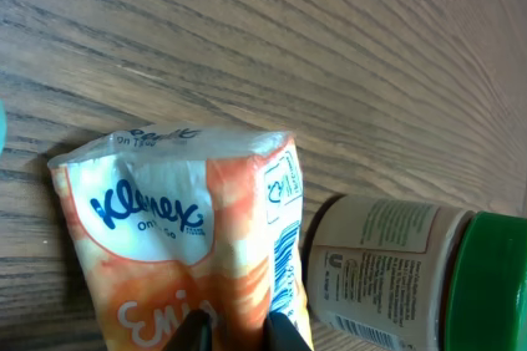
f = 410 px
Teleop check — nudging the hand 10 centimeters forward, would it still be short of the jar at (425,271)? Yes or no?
no
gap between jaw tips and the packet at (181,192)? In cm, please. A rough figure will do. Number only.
4
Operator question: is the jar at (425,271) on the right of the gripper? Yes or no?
yes
